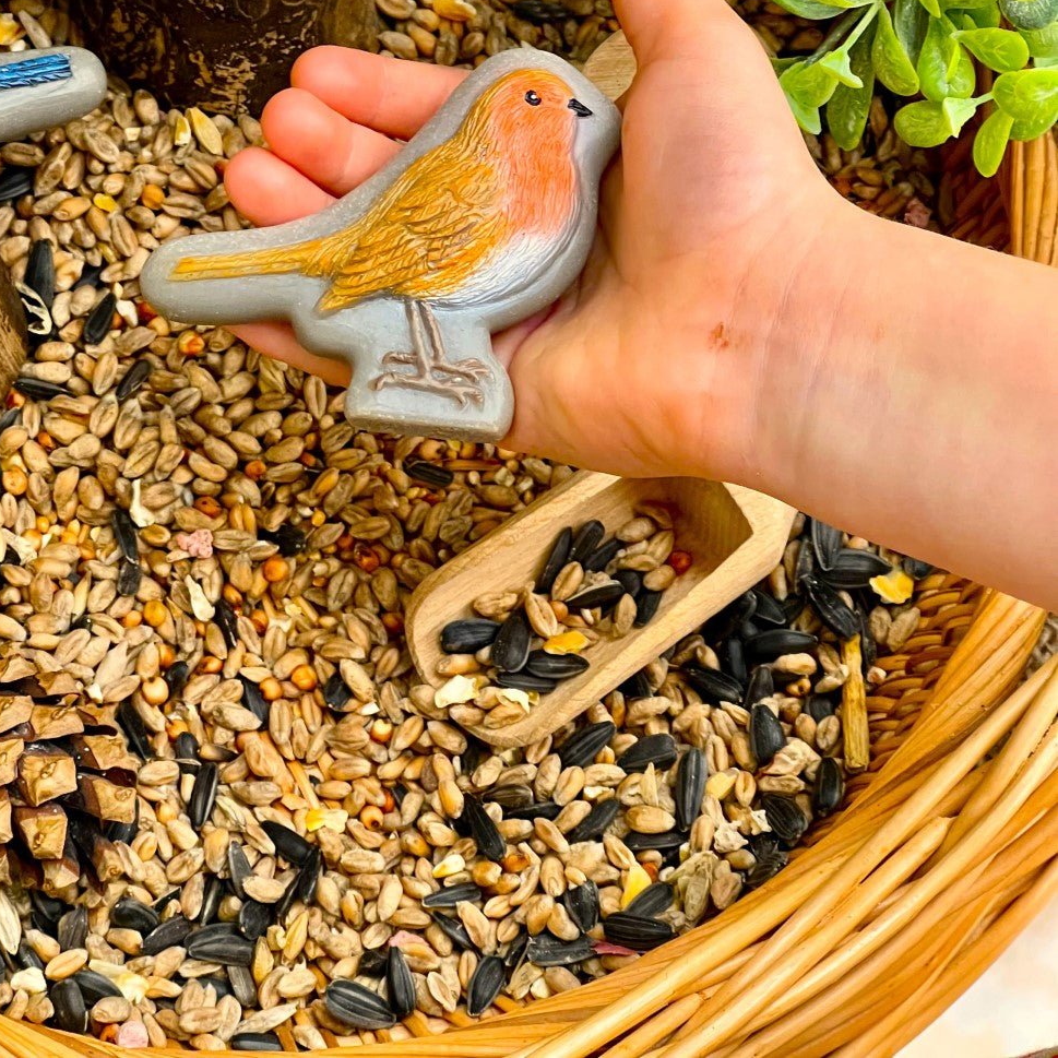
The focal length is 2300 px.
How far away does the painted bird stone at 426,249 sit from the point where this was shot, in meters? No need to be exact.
0.35 metres
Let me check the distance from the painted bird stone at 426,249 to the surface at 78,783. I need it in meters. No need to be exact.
0.10 metres
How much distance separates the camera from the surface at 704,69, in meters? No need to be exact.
0.35 metres
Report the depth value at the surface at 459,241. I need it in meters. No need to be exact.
0.35 metres
